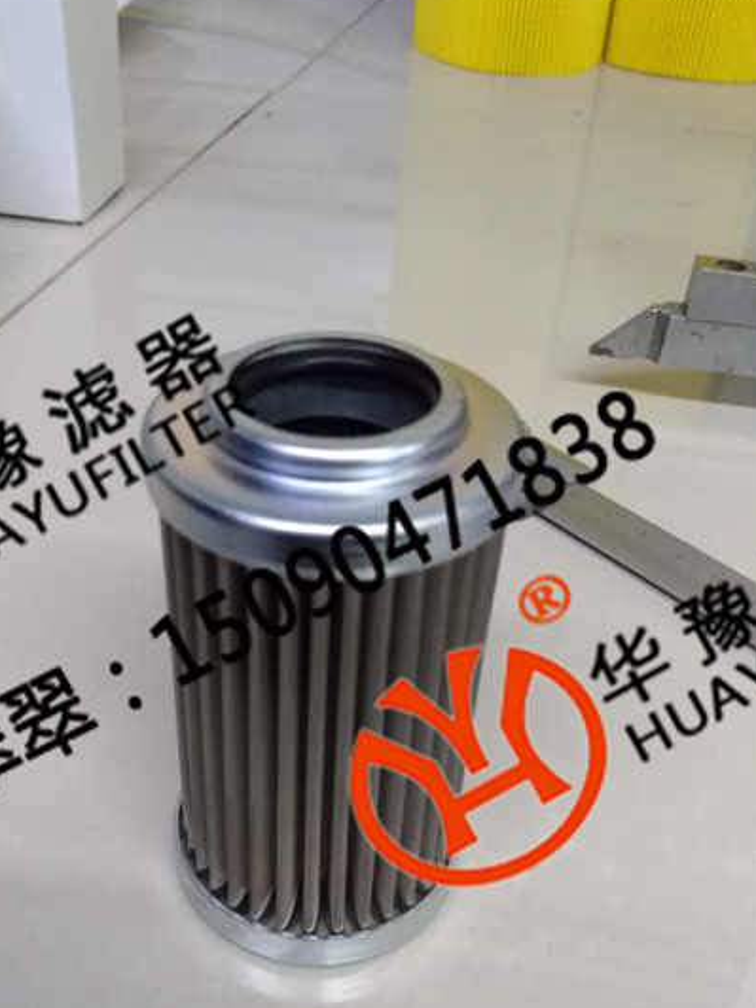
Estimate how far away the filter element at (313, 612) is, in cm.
13.9
